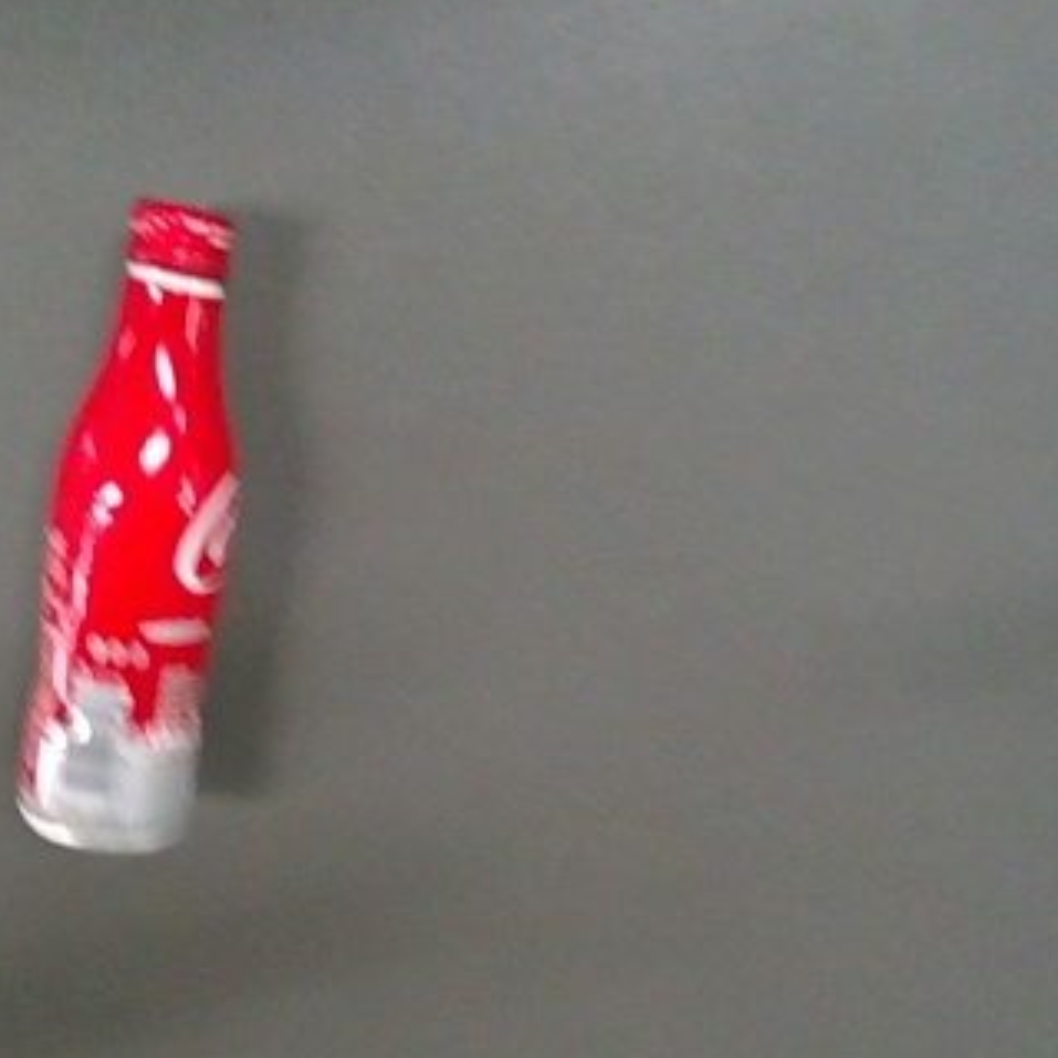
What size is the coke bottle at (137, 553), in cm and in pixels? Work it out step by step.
Real size ~ 18.3 cm
Endpoints: (98, 850), (184, 206)
Size in the image = sqrt((184 - 98)**2 + (850 - 206)**2) = 650 px
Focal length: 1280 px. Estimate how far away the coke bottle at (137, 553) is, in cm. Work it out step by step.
Depth = focal length * real size / size in the image = 1280 * 18.3 / 650 = 36.0 cm
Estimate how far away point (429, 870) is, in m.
0.45
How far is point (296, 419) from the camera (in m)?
0.40
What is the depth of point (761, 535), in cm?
41.7
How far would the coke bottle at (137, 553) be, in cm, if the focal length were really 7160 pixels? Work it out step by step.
Depth = focal length * real size / size in the image = 7160 * 18.3 / 650 = 201.6 cm
